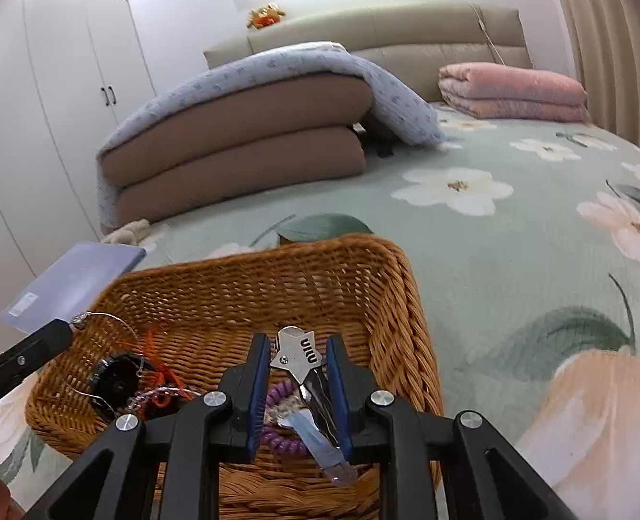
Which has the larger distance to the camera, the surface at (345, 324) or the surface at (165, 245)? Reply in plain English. The more distant is the surface at (165, 245).
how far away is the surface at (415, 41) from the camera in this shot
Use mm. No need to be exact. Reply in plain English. Depth: 1178 millimeters.
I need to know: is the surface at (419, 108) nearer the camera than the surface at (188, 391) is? no
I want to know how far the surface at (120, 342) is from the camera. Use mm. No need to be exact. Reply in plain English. Roughly 236 millimeters from the viewpoint.
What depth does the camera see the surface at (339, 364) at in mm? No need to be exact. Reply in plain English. Roughly 97 millimeters.
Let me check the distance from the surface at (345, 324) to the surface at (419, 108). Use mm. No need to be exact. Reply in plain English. Just about 503 millimeters.
